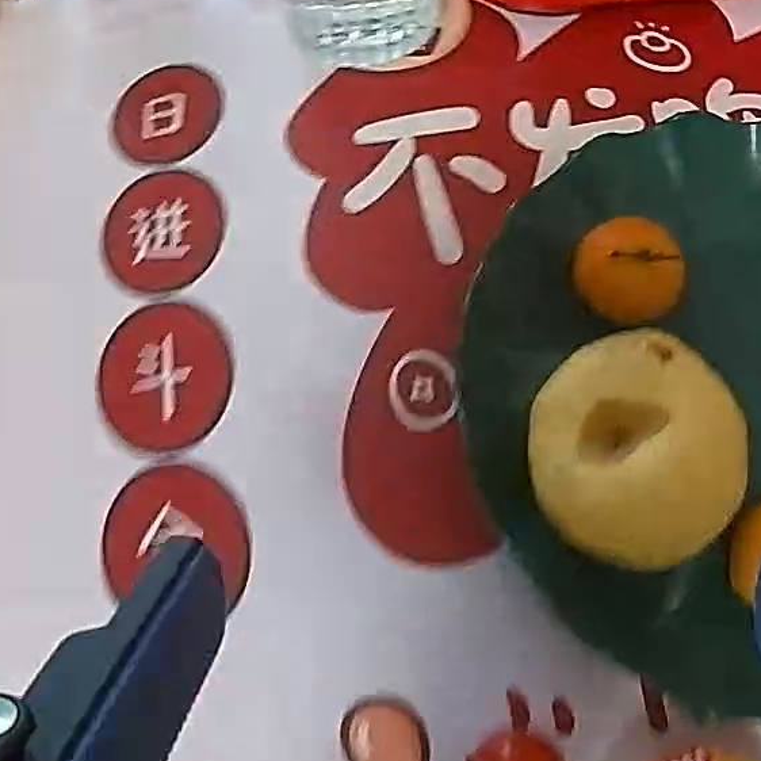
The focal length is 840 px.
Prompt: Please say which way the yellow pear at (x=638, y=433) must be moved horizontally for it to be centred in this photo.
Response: left

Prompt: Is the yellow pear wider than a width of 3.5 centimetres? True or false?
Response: true

